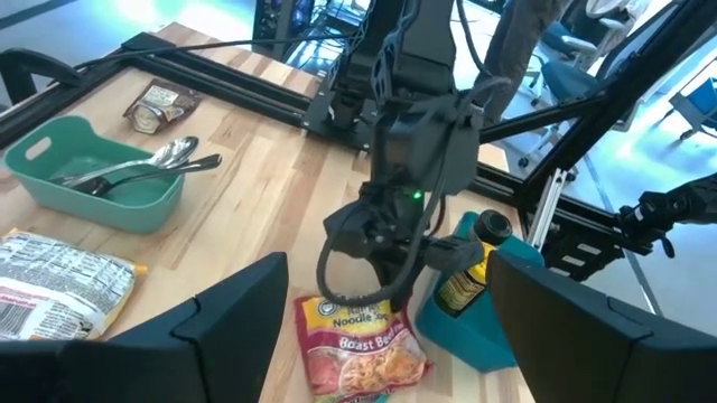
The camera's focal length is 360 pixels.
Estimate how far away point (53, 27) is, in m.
1.92
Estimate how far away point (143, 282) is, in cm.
37.5
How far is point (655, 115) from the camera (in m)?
4.00
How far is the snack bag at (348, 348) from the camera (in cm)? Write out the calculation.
True size ≈ 12.1 cm
Edges: (302, 350), (419, 346)
Size in the image = √((419 - 302)² + (350 - 346)²) = 117 px
Distance from the camera = focal length × true size / size in the image = 360 × 12.1 / 117 = 37.2 cm
